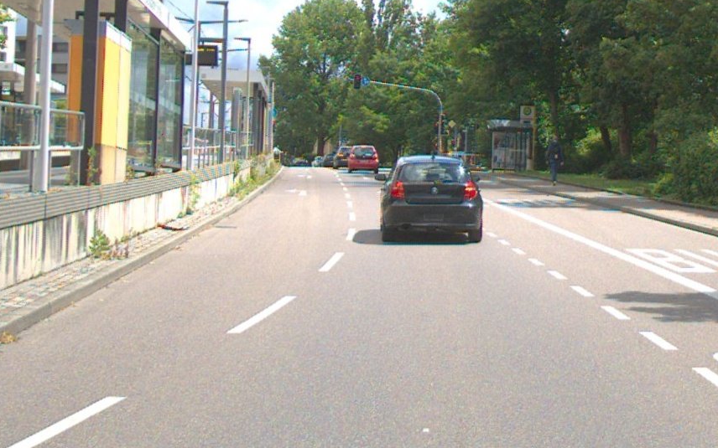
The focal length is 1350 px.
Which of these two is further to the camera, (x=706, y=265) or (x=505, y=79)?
(x=505, y=79)

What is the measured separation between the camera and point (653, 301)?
14.2 m

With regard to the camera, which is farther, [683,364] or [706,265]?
[706,265]

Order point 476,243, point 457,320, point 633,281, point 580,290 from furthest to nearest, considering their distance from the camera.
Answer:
point 476,243 → point 633,281 → point 580,290 → point 457,320

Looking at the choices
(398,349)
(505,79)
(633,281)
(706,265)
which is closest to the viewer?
(398,349)

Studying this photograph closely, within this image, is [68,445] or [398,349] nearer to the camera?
[68,445]

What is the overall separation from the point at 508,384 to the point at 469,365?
77cm

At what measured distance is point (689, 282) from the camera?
16.2m

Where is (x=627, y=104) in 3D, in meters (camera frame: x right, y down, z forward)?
(11.70, -4.97, 58.21)

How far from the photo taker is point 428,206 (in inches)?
865

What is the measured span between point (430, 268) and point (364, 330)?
625 centimetres

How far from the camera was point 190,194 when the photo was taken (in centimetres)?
2812

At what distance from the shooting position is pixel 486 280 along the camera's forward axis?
16.6 m

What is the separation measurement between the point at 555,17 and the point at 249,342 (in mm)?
60239

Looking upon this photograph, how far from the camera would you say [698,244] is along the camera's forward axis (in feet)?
75.4

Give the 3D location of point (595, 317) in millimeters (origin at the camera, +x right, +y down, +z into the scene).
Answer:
(2255, 861, 12806)

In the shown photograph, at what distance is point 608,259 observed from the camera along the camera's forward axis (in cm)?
1972

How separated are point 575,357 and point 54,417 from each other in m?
4.08

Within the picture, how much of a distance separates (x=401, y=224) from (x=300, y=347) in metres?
11.3

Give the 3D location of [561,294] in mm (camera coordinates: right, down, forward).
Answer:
(2231, 745, 14844)

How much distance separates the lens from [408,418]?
799 centimetres

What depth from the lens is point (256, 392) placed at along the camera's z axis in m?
8.85

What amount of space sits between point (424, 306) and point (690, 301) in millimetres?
2887
